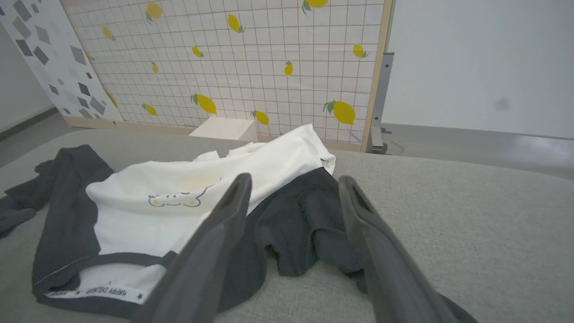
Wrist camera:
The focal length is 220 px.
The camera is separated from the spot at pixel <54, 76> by 115.1 cm.
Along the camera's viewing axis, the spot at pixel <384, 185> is 29.7 cm out.
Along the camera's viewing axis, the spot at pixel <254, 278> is 20.0 cm out.
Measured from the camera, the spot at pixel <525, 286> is 18.5 cm away.
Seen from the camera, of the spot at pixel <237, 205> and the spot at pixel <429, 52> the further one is the spot at pixel <429, 52>.
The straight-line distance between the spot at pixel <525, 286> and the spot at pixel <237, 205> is 26.9 cm.
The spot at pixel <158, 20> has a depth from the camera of 81.3 cm.
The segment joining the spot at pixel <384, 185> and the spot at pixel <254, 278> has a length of 20.3 cm.
